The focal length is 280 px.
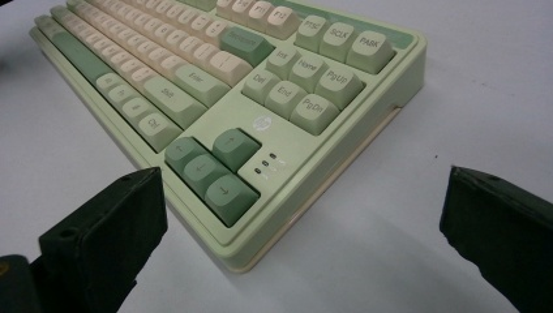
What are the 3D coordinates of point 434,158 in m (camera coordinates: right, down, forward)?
(0.079, 0.001, 0.140)

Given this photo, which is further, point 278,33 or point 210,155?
point 278,33

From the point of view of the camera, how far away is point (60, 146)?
0.208m

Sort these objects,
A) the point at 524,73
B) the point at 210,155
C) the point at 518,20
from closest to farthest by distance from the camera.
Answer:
the point at 210,155
the point at 524,73
the point at 518,20

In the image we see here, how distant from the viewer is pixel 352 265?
0.393ft

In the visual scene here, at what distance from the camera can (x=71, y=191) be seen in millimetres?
179

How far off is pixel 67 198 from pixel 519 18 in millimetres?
314

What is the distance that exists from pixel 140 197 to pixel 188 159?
6.1 centimetres

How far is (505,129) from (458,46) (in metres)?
0.072

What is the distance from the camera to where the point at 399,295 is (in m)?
0.110

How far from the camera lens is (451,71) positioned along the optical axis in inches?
6.77

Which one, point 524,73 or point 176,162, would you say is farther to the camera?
point 524,73

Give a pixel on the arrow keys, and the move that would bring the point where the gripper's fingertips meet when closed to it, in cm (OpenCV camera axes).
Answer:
(210,171), offset (-3.8, 0.0, 1.6)

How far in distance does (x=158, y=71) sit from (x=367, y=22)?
0.137m

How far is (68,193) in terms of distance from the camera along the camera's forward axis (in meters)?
0.178

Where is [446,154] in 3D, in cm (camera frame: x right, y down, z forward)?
(8.5, -0.1, 14.0)

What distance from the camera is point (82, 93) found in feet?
0.671

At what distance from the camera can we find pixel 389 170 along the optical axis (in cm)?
14.2
